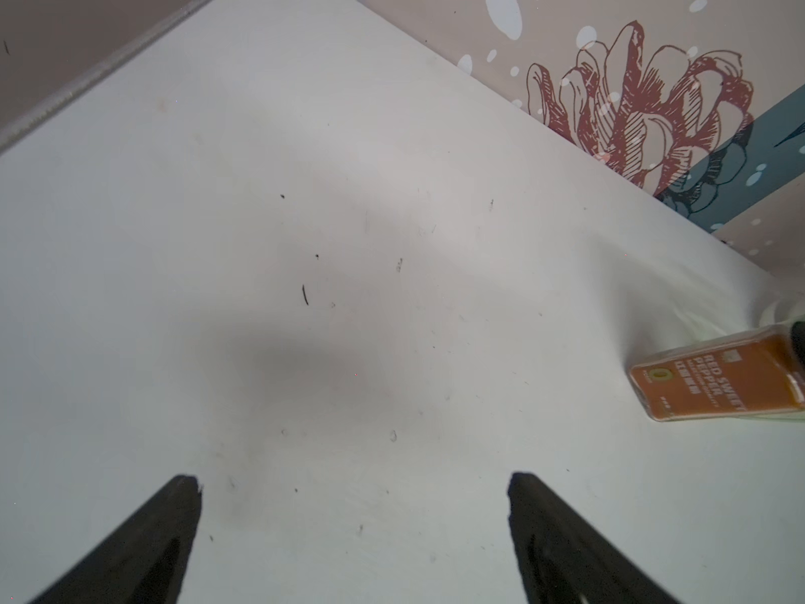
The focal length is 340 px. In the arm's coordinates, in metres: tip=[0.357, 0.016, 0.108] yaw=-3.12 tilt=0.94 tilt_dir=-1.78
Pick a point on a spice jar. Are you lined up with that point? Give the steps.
Spice jar: pixel (738, 361)
Spot straight below the gripper: (299, 477)
Offset right in the picture ≈ 0.259 m
Offset up in the picture ≈ 0.059 m
Picture right, in the arm's axes = (cos(yaw), sin(yaw)) = (cos(-3.12), sin(-3.12)) = (-1.000, -0.022)
Picture up, in the arm's axes = (-sin(yaw), cos(yaw)) = (0.022, -1.000)
Move = offset right × picture right + offset up × picture up = 0.259 × (-1.000, -0.022) + 0.059 × (0.022, -1.000) = (-0.258, -0.065) m
Target = tip + move = (0.357, 0.016) + (-0.258, -0.065) = (0.099, -0.049) m
Distance to move = √((-0.258)² + (-0.065)²) = 0.266 m
Lined up (within 0.02 m)? 0.266 ≥ 0.02, so no
